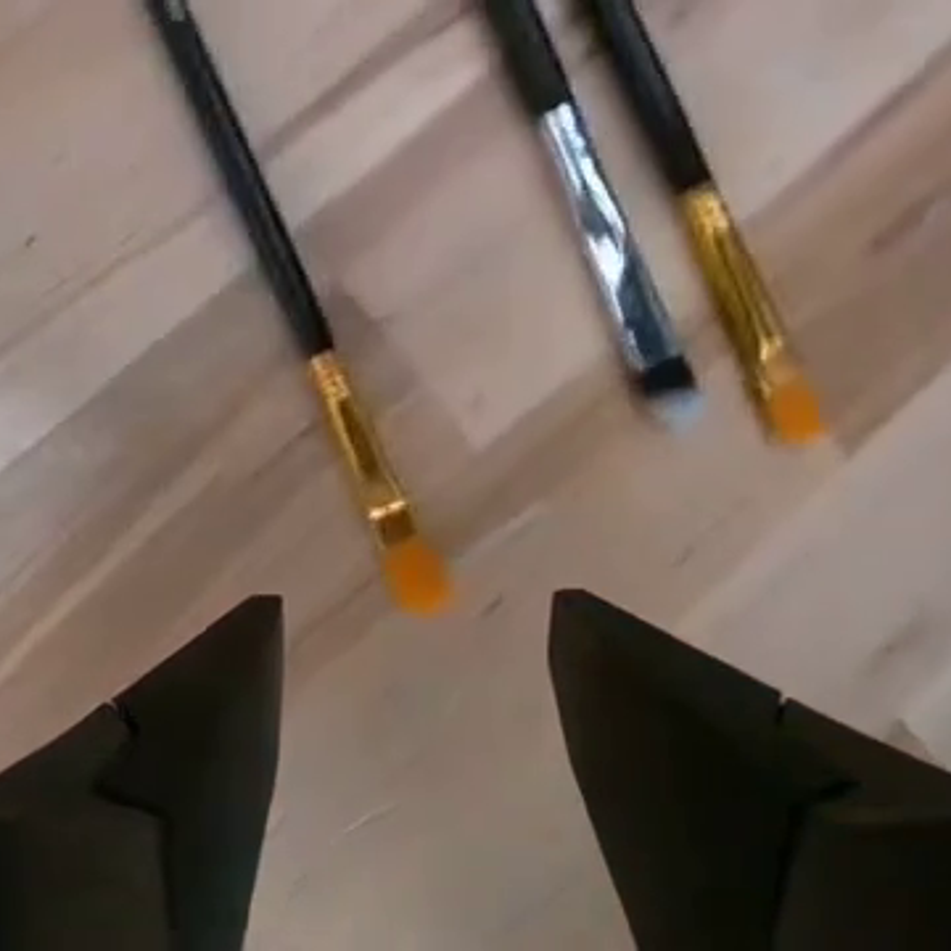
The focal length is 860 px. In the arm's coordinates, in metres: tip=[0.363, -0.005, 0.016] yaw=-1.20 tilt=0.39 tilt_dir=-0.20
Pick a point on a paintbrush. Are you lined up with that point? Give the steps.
Paintbrush: pixel (418, 579)
Going straight down, the gripper lands at: (385, 591)
Offset right in the image ≈ 0.006 m
Offset up in the image ≈ 0.002 m
Image right, in the arm's axes = (cos(yaw), sin(yaw)) = (cos(-1.20), sin(-1.20)) = (0.362, -0.932)
Image up, in the arm's axes = (-sin(yaw), cos(yaw)) = (0.932, 0.362)
Move = offset right × image right + offset up × image up = 0.006 × (0.362, -0.932) + 0.002 × (0.932, 0.362) = (0.004, -0.005) m
Target = tip + move = (0.363, -0.005) + (0.004, -0.005) = (0.367, -0.010) m
Distance to move = √(0.004² + (-0.005)²) = 0.006 m
Lined up (within 0.02 m)? 0.006 < 0.02, so yes
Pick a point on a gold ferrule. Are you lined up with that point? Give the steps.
Gold ferrule: pixel (381, 500)
Going straight down, the gripper lands at: (385, 591)
Offset right in the image ≈ 0.000 m
Offset up in the image ≈ 0.014 m
Image right, in the arm's axes = (cos(yaw), sin(yaw)) = (cos(-1.20), sin(-1.20)) = (0.362, -0.932)
Image up, in the arm's axes = (-sin(yaw), cos(yaw)) = (0.932, 0.362)
Move = offset right × image right + offset up × image up = 0.000 × (0.362, -0.932) + 0.014 × (0.932, 0.362) = (0.013, 0.005) m
Target = tip + move = (0.363, -0.005) + (0.013, 0.005) = (0.376, 0.000) m
Distance to move = √(0.013² + 0.005²) = 0.014 m
Lined up (within 0.02 m)? 0.014 < 0.02, so yes
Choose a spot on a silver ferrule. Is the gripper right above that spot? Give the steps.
Silver ferrule: pixel (645, 334)
Going straight down, the gripper lands at: (385, 591)
Offset right in the image ≈ 0.043 m
Offset up in the image ≈ 0.040 m
Image right, in the arm's axes = (cos(yaw), sin(yaw)) = (cos(-1.20), sin(-1.20)) = (0.362, -0.932)
Image up, in the arm's axes = (-sin(yaw), cos(yaw)) = (0.932, 0.362)
Move = offset right × image right + offset up × image up = 0.043 × (0.362, -0.932) + 0.040 × (0.932, 0.362) = (0.053, -0.026) m
Target = tip + move = (0.363, -0.005) + (0.053, -0.026) = (0.416, -0.031) m
Distance to move = √(0.053² + (-0.026)²) = 0.059 m
Lined up (within 0.02 m)? 0.059 ≥ 0.02, so no
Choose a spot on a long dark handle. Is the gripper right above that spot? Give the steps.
Long dark handle: pixel (202, 80)
Going straight down, the gripper lands at: (385, 591)
Offset right in the image ≈ -0.027 m
Offset up in the image ≈ 0.074 m
Image right, in the arm's axes = (cos(yaw), sin(yaw)) = (cos(-1.20), sin(-1.20)) = (0.362, -0.932)
Image up, in the arm's axes = (-sin(yaw), cos(yaw)) = (0.932, 0.362)
Move = offset right × image right + offset up × image up = -0.027 × (0.362, -0.932) + 0.074 × (0.932, 0.362) = (0.059, 0.052) m
Target = tip + move = (0.363, -0.005) + (0.059, 0.052) = (0.422, 0.047) m
Distance to move = √(0.059² + 0.052²) = 0.079 m
Lined up (within 0.02 m)? 0.079 ≥ 0.02, so no
